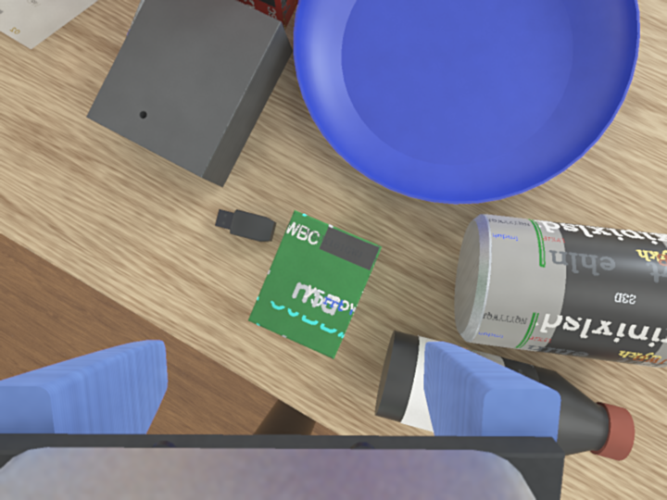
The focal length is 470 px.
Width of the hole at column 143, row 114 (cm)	0.5
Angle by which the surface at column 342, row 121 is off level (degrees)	32
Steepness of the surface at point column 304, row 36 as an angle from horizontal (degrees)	52
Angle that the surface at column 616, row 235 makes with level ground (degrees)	60
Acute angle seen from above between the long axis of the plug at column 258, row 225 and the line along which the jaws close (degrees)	14
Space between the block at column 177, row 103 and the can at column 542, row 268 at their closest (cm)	15.6
